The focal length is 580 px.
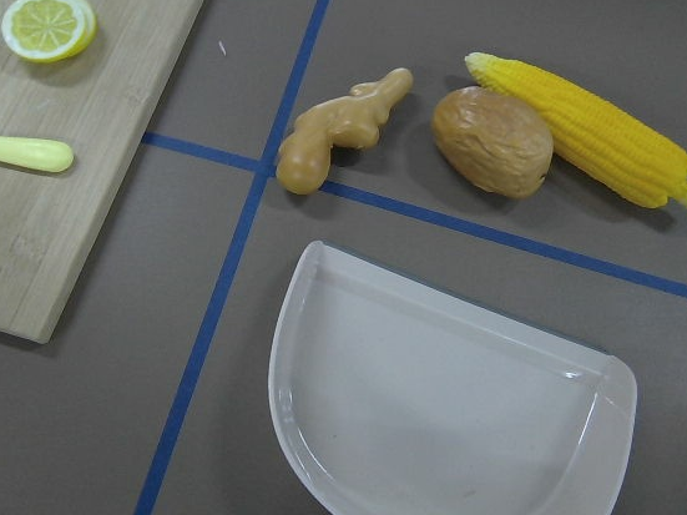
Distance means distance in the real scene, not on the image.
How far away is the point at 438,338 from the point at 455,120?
5.96 inches

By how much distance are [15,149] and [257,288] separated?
18.9 cm

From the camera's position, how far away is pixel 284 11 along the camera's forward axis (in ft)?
1.556

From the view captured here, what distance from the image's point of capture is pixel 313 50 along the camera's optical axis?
1.526 feet

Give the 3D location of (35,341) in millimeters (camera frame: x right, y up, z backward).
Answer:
(-196, -53, -364)

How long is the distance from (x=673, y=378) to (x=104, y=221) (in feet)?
1.352

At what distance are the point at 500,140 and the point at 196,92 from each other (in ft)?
0.750

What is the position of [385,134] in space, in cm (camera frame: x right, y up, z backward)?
(3.2, 9.5, -44.8)

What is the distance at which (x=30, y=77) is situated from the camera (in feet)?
1.356

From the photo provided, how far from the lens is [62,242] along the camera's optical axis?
37.9 cm

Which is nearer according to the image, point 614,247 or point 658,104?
point 614,247

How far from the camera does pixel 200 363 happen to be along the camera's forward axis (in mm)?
378

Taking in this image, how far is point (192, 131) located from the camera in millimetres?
431

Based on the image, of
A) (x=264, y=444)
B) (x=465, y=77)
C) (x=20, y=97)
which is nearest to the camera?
(x=264, y=444)

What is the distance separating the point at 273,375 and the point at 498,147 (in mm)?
213

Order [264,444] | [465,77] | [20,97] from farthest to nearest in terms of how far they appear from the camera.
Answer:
1. [465,77]
2. [20,97]
3. [264,444]

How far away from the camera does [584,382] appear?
1.309ft

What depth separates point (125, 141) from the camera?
0.406m

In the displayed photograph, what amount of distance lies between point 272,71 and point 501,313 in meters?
0.253

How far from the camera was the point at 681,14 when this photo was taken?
51.8 centimetres

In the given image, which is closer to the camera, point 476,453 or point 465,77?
point 476,453

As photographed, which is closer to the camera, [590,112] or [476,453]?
[476,453]

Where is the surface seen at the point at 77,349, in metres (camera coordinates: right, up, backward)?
(-0.172, -0.060, -0.372)
